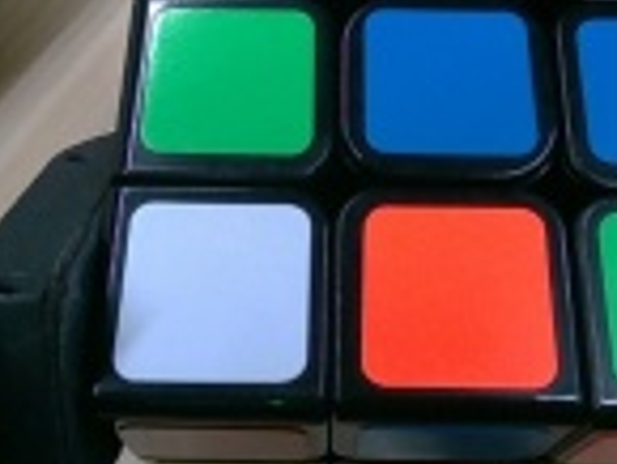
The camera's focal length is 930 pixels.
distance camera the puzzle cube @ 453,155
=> about 7.3 cm
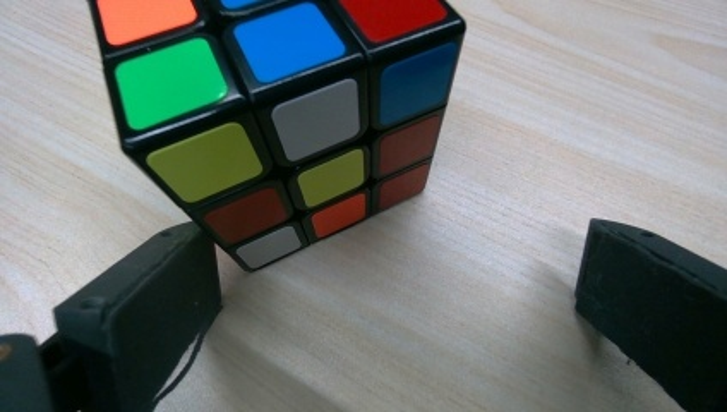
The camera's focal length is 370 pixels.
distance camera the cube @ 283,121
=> about 5.5 cm
